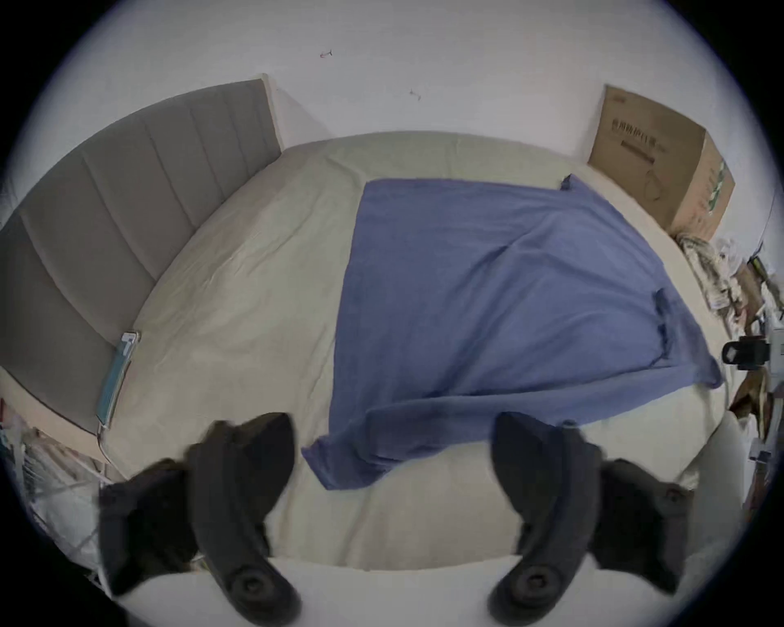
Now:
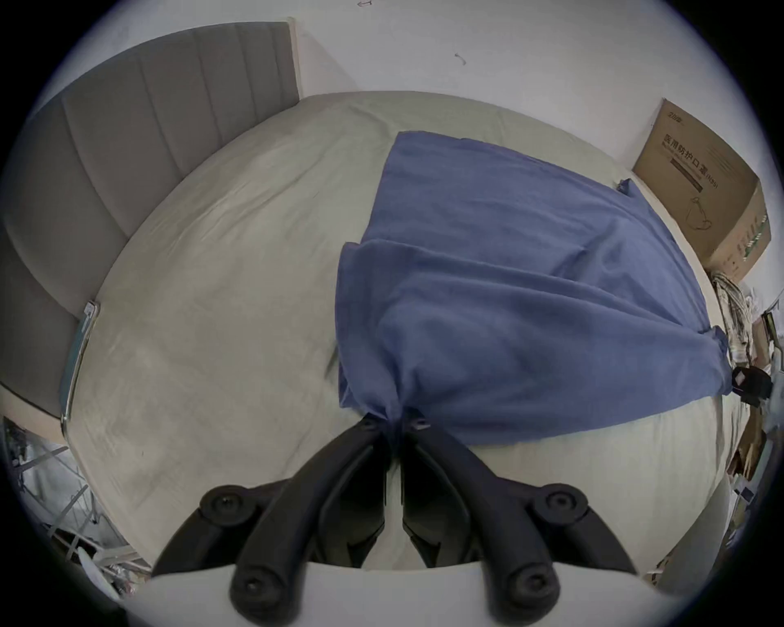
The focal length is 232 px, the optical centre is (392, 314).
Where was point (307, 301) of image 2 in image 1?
[318, 305]
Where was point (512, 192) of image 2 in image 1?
[451, 216]
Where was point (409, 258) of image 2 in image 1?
[376, 273]
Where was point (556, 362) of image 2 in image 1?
[480, 321]
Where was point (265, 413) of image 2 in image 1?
[297, 369]
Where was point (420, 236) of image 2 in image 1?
[383, 259]
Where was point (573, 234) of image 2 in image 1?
[499, 237]
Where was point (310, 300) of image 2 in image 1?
[319, 304]
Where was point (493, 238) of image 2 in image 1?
[433, 252]
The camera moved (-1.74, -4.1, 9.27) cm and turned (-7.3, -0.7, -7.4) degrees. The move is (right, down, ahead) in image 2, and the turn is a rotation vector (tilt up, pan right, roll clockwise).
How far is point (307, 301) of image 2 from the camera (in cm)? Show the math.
In image 1: (318, 305)
Lens distortion: small
Without the rotation = (318, 305) rotated by (7.3, 0.7, 7.4) degrees = (324, 266)
Shift in y = 266 - 301 = -35 px
Pixels from centre = 266 - 314 = -48 px
Depth = (focal length * move down - pixels from centre * move ahead) / shift = (232 * (-4.1) - (-48) * 9.27) / (-35) = (-951.2 - (-444.96)) / (-35) = -506.24 / (-35) = 14.5 cm
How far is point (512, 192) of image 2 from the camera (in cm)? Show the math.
In image 1: (451, 216)
Lens distortion: too large to triangulate
Depth ~ 21.0 cm
